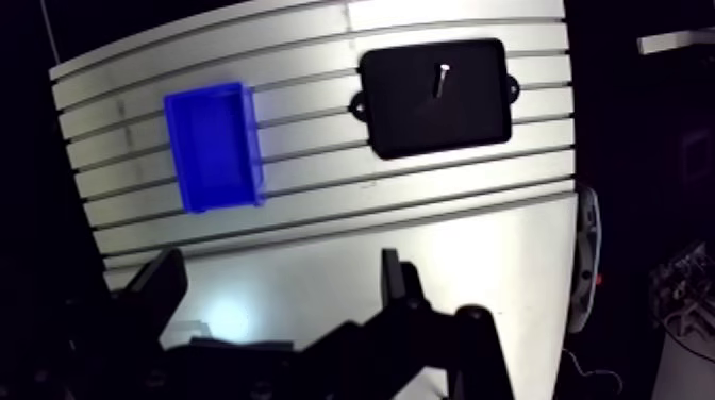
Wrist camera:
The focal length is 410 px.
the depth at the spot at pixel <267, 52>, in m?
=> approx. 0.51 meters
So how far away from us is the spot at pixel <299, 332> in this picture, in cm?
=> approx. 64 centimeters
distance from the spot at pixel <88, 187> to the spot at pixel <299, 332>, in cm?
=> approx. 42 centimeters
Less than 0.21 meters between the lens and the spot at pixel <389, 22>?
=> no
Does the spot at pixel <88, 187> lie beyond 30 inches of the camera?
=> no
